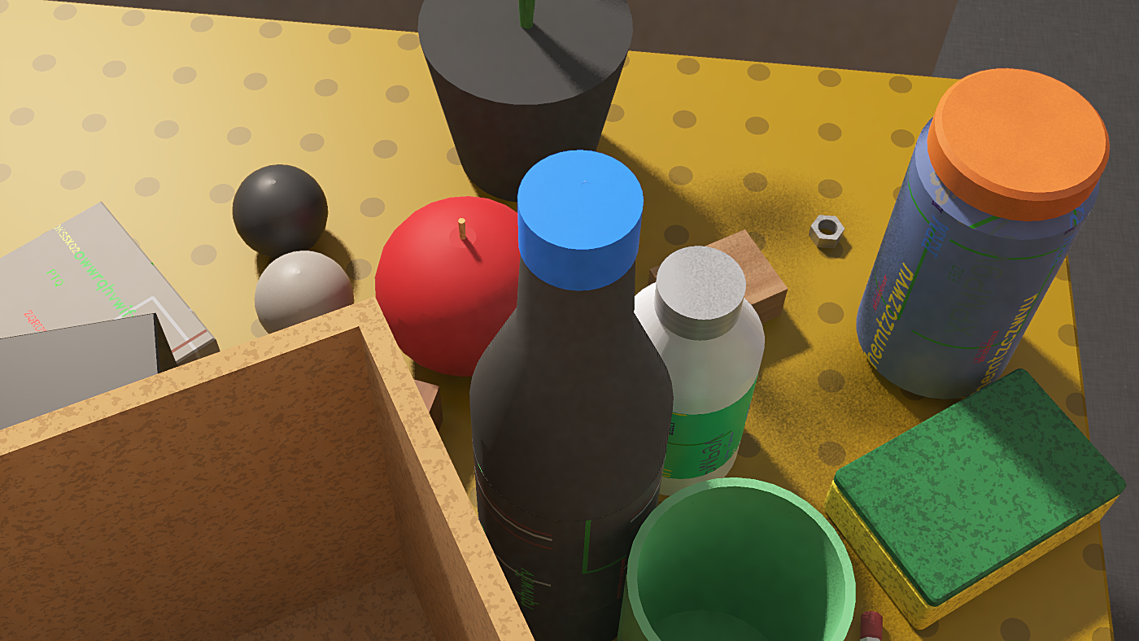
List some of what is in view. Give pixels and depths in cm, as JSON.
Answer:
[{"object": "ball", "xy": [300, 289], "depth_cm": 55.0}, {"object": "sponge", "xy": [970, 496], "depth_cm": 51.7}]

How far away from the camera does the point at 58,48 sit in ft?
2.20

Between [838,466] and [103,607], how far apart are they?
279mm

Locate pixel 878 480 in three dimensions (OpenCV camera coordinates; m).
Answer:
(0.115, 0.059, 0.520)

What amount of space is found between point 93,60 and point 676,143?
27.9cm

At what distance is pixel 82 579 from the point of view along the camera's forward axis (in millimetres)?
429

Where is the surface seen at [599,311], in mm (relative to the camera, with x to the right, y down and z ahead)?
(7, -2, 350)

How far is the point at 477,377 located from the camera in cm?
40.7

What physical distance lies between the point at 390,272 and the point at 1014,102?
23.5 cm

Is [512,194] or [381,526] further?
[512,194]

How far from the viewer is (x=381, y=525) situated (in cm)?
48.8

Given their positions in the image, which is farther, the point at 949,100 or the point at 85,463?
the point at 949,100

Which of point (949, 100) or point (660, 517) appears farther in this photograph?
point (949, 100)

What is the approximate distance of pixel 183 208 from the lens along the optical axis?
619 millimetres

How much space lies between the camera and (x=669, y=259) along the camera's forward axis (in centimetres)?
47.4

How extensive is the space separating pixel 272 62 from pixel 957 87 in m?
0.33

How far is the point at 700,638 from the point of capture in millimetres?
511

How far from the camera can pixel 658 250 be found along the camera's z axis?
2.008 ft
